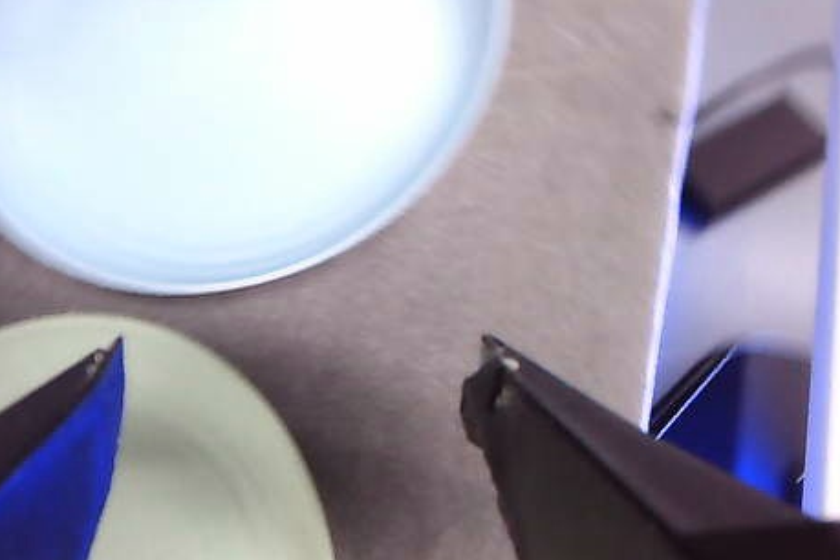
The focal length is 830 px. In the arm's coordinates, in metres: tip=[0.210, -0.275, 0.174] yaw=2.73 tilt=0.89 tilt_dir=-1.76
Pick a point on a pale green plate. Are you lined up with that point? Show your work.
Pale green plate: at (211, 546)
Where the gripper would land, going straight down: (434, 518)
Gap right in the picture ≈ -0.076 m
Gap up in the picture ≈ -0.007 m
Picture right, in the arm's axes = (cos(yaw), sin(yaw)) = (cos(2.73), sin(2.73)) = (-0.916, 0.400)
Picture up, in the arm's axes = (-sin(yaw), cos(yaw)) = (-0.400, -0.916)
Move = gap right × picture right + gap up × picture up = -0.076 × (-0.916, 0.400) + (-0.007) × (-0.400, -0.916) = (0.072, -0.024) m
Target = tip + move = (0.210, -0.275) + (0.072, -0.024) = (0.282, -0.299) m
Distance to move = √(0.072² + (-0.024)²) = 0.076 m
Lined up (within 0.02 m)? 0.076 ≥ 0.02, so no
